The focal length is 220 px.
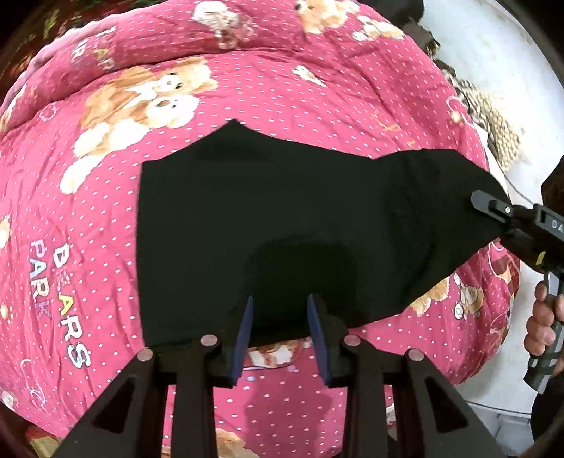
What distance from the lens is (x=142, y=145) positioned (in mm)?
214

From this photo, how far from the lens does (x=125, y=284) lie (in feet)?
0.59

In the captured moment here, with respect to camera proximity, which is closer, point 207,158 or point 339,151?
point 207,158

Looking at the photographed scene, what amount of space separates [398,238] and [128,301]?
0.964ft

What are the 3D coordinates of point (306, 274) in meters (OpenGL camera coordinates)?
(0.026, -0.031, -0.197)

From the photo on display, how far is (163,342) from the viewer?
0.16m

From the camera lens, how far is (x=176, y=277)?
181 millimetres

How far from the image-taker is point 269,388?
0.17 metres

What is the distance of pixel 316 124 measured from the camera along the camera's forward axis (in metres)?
0.27

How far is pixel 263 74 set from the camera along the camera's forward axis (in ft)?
0.92

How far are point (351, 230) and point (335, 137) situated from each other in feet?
0.48

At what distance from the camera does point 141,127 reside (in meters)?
0.22

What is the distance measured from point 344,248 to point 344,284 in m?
0.04

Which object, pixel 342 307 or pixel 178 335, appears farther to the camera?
pixel 342 307

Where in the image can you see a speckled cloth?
(494,130)

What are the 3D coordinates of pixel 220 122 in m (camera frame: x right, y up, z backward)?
(-0.073, 0.150, -0.238)

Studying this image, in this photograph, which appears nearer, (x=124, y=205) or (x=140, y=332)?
(x=140, y=332)

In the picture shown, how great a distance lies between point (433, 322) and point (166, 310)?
0.31 meters
